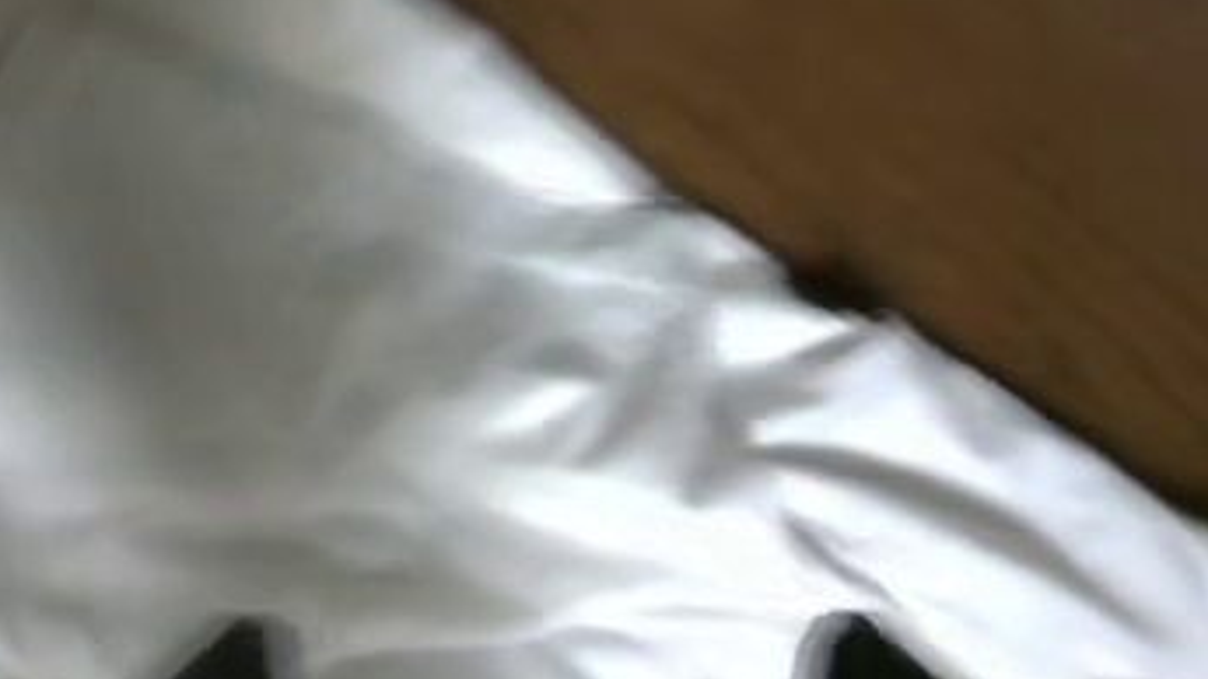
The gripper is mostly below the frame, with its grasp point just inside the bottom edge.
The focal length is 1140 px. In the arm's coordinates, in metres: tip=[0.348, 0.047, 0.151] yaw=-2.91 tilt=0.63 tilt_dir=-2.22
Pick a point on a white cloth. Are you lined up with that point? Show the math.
White cloth: pixel (218, 323)
Going straight down, the gripper lands at: (189, 397)
Offset right in the image ≈ 0.005 m
Offset up in the image ≈ 0.013 m
Image right, in the arm's axes = (cos(yaw), sin(yaw)) = (cos(-2.91), sin(-2.91)) = (-0.973, -0.230)
Image up, in the arm's axes = (-sin(yaw), cos(yaw)) = (0.230, -0.973)
Move = offset right × image right + offset up × image up = 0.005 × (-0.973, -0.230) + 0.013 × (0.230, -0.973) = (-0.002, -0.014) m
Goal = tip + move = (0.348, 0.047) + (-0.002, -0.014) = (0.346, 0.033) m
Length of the move = √((-0.002)² + (-0.014)²) = 0.014 m
Lined up (within 0.02 m)? 0.014 < 0.02, so yes
